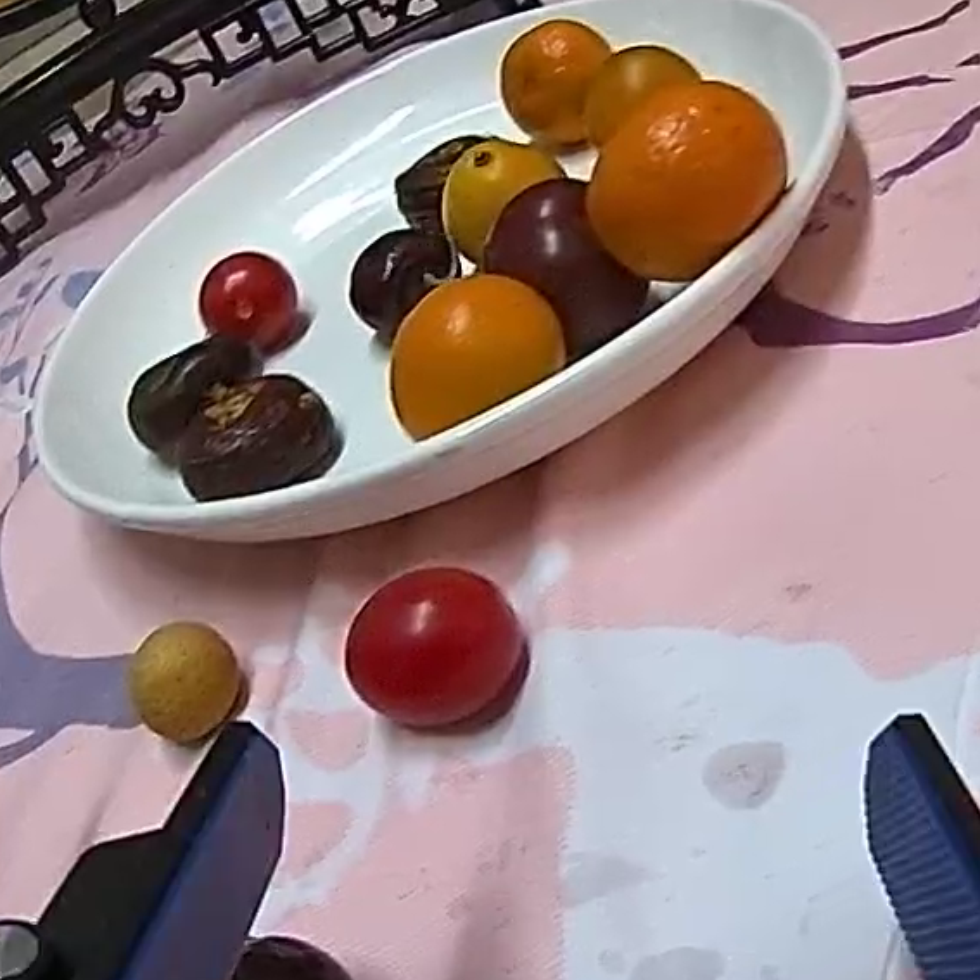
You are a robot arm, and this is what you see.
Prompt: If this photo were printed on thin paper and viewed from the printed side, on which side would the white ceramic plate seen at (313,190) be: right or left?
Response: left

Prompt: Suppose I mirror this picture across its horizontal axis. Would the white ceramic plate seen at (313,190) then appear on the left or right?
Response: left

